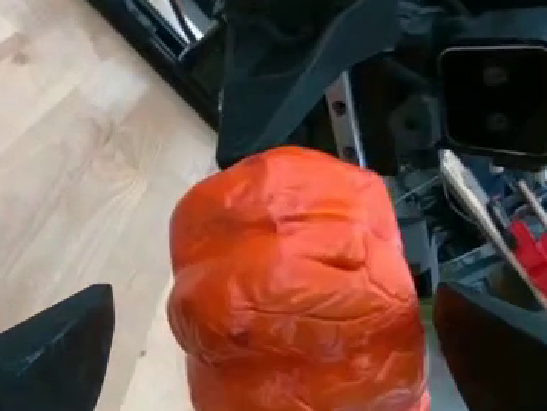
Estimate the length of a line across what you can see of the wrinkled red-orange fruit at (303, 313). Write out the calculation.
Physical size ~ 5.0 cm
Edge pixels: (181, 346), (412, 285)
Size in the image = sqrt((412 - 181)**2 + (346 - 285)**2) = 239 px
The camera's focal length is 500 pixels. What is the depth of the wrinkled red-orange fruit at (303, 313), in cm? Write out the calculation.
Distance from the camera = focal length * physical size / size in the image = 500 * 5.0 / 239 = 10.5 cm
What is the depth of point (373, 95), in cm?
19.3
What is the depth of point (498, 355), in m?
0.084
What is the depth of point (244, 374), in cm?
10.1
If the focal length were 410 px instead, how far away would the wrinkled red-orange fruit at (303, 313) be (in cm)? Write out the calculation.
Distance from the camera = focal length * physical size / size in the image = 410 * 5.0 / 239 = 8.6 cm
